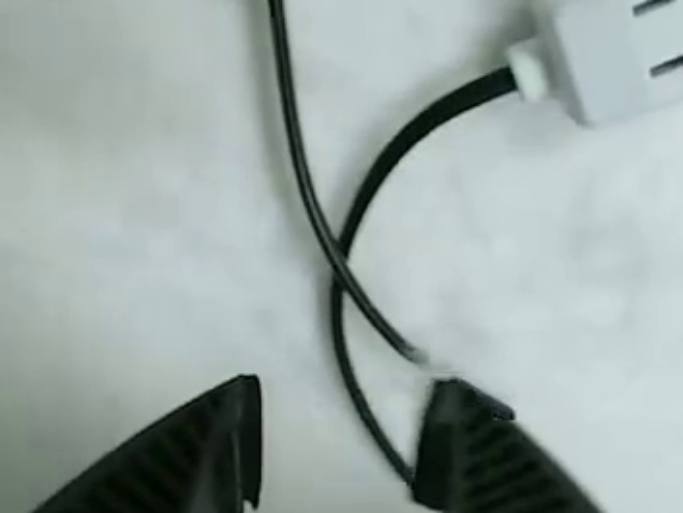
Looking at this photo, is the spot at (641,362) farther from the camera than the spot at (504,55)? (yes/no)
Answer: Yes.
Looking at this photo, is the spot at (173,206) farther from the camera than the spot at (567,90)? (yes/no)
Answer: Yes.
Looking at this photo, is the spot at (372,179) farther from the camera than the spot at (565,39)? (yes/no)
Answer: Yes.
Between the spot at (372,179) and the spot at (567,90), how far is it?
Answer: 1.7 in.
